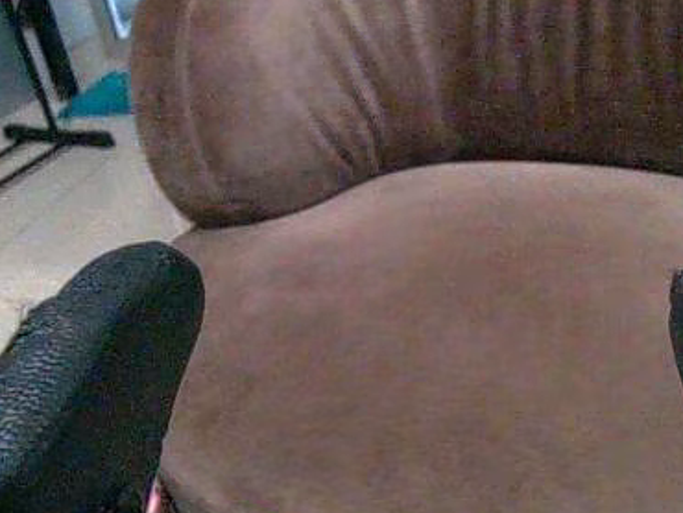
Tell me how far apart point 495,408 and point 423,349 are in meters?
0.070

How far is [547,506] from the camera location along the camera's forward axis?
1.415ft

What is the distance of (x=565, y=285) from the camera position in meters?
0.567

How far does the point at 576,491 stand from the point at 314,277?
10.90 inches

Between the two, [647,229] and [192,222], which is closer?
[647,229]

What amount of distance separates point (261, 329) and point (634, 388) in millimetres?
275

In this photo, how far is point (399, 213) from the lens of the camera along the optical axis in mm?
719

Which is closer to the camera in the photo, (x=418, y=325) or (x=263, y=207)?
(x=418, y=325)

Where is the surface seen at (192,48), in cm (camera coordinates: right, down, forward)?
(-13.7, -19.3, 70.1)

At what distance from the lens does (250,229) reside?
0.750 metres

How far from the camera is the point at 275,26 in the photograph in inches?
28.65

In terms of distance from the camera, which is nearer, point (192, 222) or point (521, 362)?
point (521, 362)

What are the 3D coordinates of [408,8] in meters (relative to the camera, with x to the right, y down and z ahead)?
(0.070, -0.256, 0.767)

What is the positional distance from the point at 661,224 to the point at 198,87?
43.5cm

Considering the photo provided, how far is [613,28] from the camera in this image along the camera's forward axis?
0.709m

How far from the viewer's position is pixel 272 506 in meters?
0.488

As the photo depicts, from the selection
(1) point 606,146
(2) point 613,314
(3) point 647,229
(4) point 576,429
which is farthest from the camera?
(1) point 606,146

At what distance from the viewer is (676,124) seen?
71.4 centimetres

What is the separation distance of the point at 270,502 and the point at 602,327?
0.838 ft

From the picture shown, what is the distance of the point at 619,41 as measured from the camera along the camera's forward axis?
2.328 ft

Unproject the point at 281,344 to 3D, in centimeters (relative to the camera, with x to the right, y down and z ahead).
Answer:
(-4.4, 6.5, 57.0)

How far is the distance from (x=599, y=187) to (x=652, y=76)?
11.7 centimetres

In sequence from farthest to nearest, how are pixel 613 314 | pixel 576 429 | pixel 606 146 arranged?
pixel 606 146, pixel 613 314, pixel 576 429
